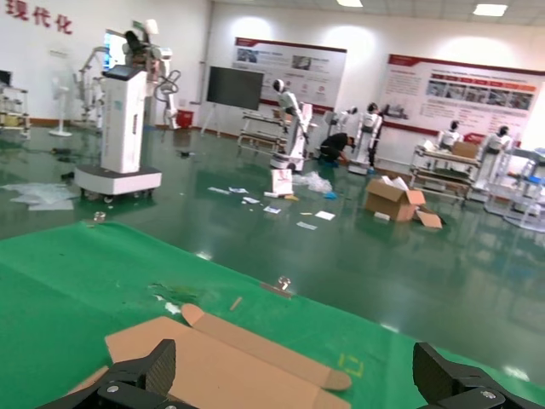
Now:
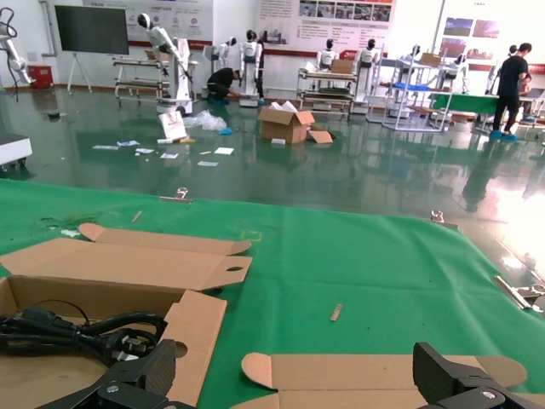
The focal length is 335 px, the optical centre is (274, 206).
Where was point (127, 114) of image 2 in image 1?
[243, 162]
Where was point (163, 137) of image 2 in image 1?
[270, 190]
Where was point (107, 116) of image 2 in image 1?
[226, 161]
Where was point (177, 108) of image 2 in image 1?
[289, 165]
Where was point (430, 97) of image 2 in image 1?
out of view
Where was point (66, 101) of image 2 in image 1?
[197, 142]
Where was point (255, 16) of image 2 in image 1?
[380, 90]
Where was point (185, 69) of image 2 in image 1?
[304, 131]
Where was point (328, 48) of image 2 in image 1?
[451, 129]
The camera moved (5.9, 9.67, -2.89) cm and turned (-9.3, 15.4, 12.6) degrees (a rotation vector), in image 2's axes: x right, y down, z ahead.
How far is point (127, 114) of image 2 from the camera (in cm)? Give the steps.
Match in image 1: (243, 162)
Lens distortion: small
Corrected for the turn = (243, 162) rotated by (9.3, -15.4, -12.6) degrees = (129, 119)
Parallax in y = 119 - 114 = 5 px, too small to triangulate
Depth ≈ 503.8 cm
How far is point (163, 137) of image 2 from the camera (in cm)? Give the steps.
Match in image 1: (270, 190)
Lens distortion: small
Corrected for the turn = (270, 190) rotated by (9.3, -15.4, -12.6) degrees = (167, 145)
Parallax in y = 145 - 137 = 8 px, too small to triangulate
Depth ≈ 412.7 cm
